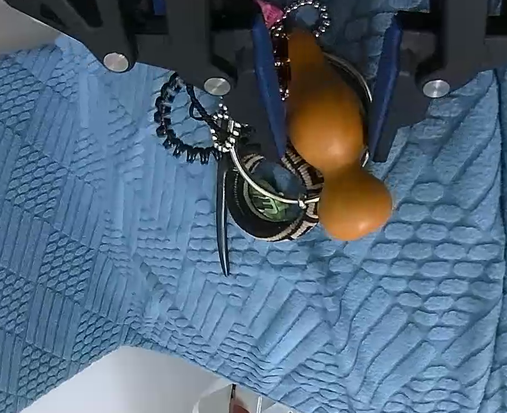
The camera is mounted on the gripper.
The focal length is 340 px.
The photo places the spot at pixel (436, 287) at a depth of 13.1 centimetres.
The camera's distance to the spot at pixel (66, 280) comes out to 32.1 centimetres.
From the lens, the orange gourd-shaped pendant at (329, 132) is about 11.1 centimetres away.
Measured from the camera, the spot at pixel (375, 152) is 10.6 centimetres away.
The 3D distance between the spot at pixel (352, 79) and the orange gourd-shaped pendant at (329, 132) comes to 3.2 centimetres.
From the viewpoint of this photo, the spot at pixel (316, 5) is 12.5 centimetres away.
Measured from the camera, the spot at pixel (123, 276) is 34.1 centimetres away.
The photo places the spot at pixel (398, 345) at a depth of 15.2 centimetres.
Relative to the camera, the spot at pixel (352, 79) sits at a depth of 12.6 centimetres.
